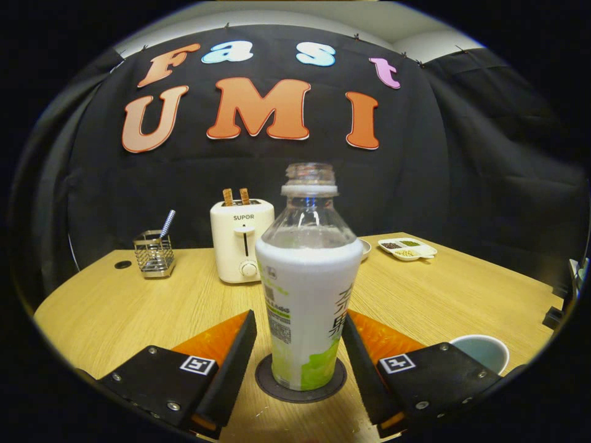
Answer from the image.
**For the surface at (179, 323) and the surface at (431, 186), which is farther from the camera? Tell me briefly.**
Looks like the surface at (431, 186).

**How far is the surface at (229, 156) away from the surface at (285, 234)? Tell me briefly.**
559 mm or so.

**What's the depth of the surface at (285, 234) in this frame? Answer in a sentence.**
It's about 98 mm away.

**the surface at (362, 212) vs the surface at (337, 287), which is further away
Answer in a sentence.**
That's the surface at (362, 212).

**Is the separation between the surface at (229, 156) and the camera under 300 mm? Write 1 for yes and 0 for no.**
0

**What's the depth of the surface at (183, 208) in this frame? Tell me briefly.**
Close to 566 mm.

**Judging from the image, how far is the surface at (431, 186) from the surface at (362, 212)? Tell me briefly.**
Somewhere around 471 mm.

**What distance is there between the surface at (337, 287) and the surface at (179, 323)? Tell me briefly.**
Straight line: 244 mm.

